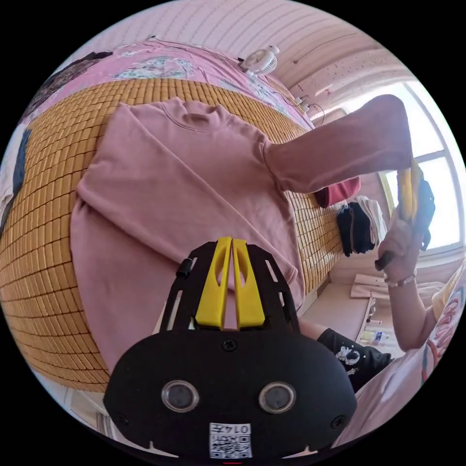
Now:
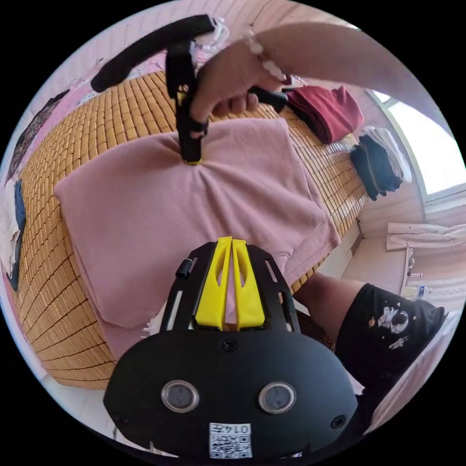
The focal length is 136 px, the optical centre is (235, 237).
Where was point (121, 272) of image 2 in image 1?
[138, 293]
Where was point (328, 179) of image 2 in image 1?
[314, 237]
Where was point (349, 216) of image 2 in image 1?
[324, 270]
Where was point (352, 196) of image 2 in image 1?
[330, 252]
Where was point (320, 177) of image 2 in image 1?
[309, 236]
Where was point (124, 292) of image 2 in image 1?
[137, 311]
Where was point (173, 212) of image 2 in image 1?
hidden
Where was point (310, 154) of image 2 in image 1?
[307, 214]
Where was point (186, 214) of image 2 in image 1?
hidden
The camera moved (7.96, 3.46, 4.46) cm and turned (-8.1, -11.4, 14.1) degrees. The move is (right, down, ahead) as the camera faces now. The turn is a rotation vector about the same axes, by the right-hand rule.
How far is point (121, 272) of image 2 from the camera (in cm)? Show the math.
Match in image 1: (138, 293)
Lens distortion: too large to triangulate
Depth ~ 15.2 cm
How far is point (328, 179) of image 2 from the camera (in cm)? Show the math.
Match in image 1: (314, 237)
Lens distortion: too large to triangulate
Depth ~ 31.6 cm
